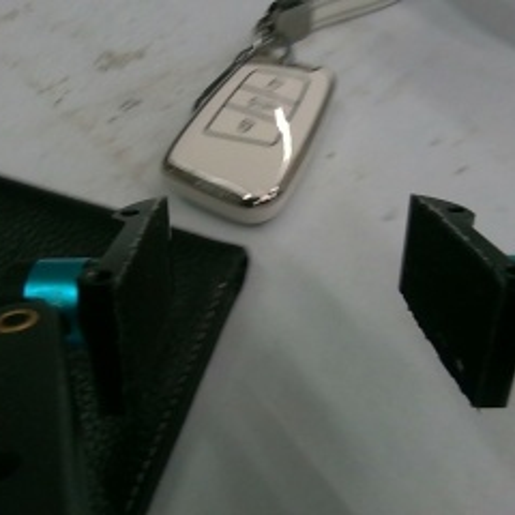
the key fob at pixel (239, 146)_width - 3.8 cm.
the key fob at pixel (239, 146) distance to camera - 14.4 cm.
